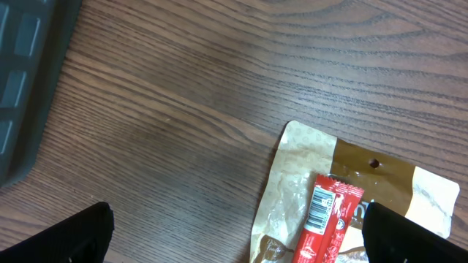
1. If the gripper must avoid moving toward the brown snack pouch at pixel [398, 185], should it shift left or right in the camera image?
Left.
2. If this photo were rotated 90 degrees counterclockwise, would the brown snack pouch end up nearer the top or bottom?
Top.
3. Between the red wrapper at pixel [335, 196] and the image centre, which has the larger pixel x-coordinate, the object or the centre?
The object.
